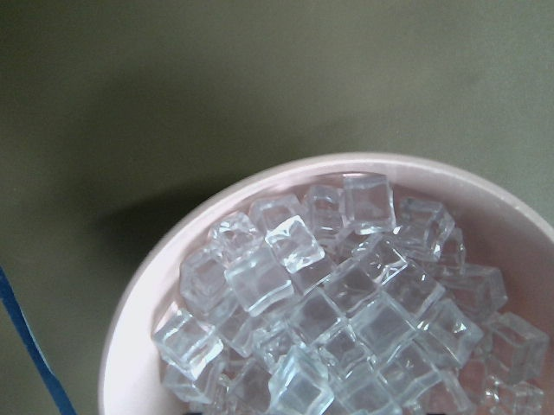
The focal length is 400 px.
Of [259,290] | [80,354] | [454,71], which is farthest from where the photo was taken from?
[80,354]

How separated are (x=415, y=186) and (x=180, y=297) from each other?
0.125m

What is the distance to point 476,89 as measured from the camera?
23.1 cm

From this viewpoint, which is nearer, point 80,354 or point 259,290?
point 259,290

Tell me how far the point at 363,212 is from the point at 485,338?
87 mm

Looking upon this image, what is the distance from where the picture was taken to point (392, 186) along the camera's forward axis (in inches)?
7.32

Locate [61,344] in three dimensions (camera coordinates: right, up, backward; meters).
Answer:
(-0.140, -0.090, -0.259)

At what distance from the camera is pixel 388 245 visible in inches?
7.45

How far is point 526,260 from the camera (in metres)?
0.170

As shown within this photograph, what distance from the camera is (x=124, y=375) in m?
0.171

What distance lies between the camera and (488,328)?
19.4 cm

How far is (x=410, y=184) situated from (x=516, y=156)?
10.1 cm

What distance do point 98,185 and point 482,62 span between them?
0.237 metres

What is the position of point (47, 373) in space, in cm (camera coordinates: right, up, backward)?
(-15.3, -11.1, -26.4)

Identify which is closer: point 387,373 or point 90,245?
point 387,373

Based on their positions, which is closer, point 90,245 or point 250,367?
point 250,367

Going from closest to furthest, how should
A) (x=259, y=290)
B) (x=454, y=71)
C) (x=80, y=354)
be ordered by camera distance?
(x=259, y=290), (x=454, y=71), (x=80, y=354)

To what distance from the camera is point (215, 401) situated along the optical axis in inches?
8.41

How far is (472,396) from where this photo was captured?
0.200 meters

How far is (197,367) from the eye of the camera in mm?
204

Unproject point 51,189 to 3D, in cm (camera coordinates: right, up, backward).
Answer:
(-13.8, 1.0, -24.3)

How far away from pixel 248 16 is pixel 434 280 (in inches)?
6.81

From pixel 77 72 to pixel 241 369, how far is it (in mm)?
191
